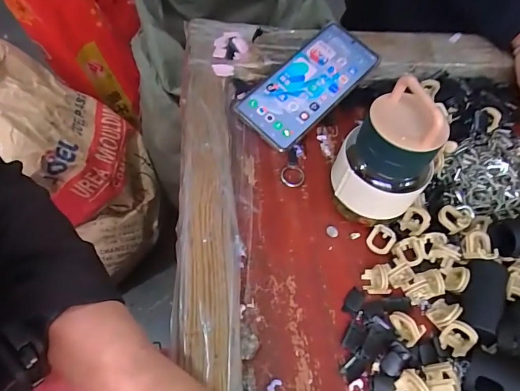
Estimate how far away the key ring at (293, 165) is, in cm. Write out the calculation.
Edges: (289, 150), (300, 186)
Real span parallel to the image plane: about 3.9 cm
Span in pixels = sqrt((300 - 289)^2 + (186 - 150)^2) = 38 px
Focal length: about 380 px
Distance from the camera = focal length * real span / span in pixels = 380 * 3.9 / 38 = 39.0 cm
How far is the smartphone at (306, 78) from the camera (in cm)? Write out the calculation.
Edges: (258, 133), (359, 40)
Real span parallel to the image plane: about 15.0 cm
Span in pixels = sqrt((359 - 258)^2 + (133 - 40)^2) = 137 px
Distance from the camera = focal length * real span / span in pixels = 380 * 15.0 / 137 = 41.6 cm
